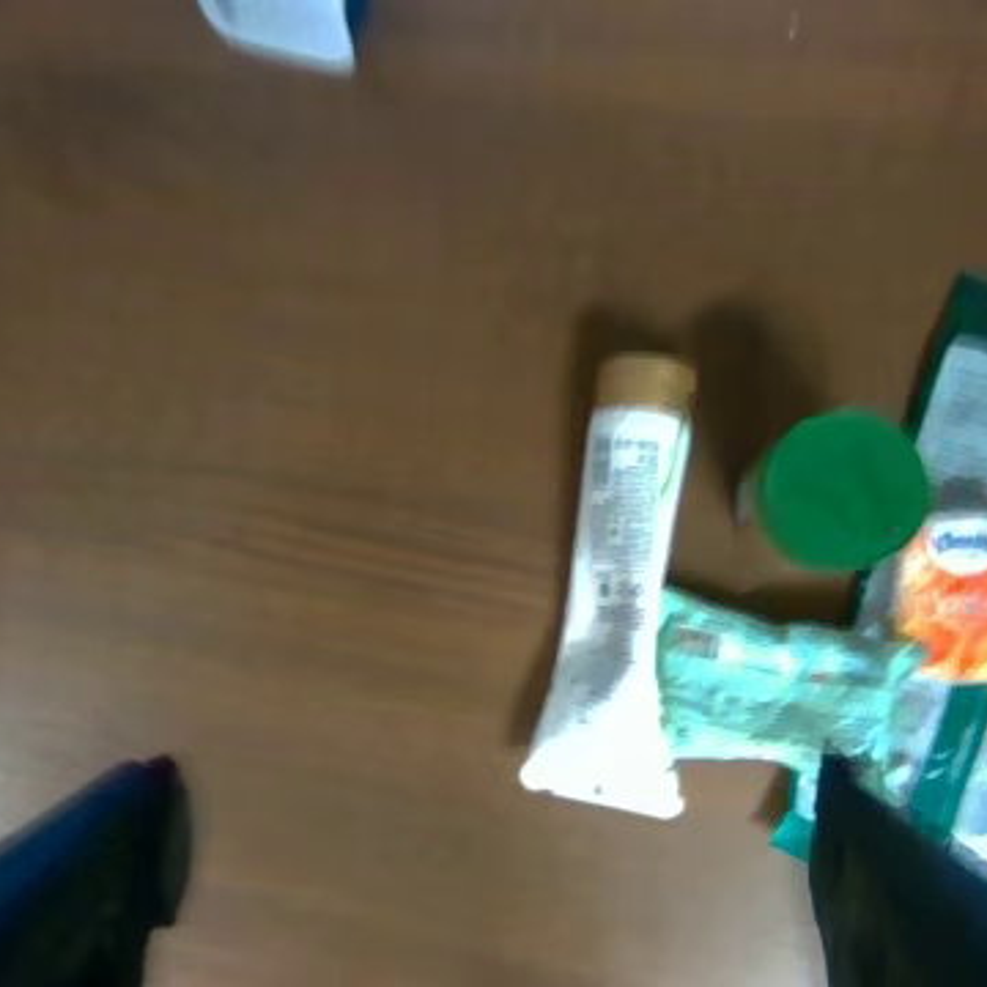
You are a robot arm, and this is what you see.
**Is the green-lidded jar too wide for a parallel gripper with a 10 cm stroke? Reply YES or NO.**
NO

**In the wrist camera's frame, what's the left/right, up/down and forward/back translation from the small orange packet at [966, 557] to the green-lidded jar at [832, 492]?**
left 7.8 cm / up 3.0 cm / back 4.0 cm

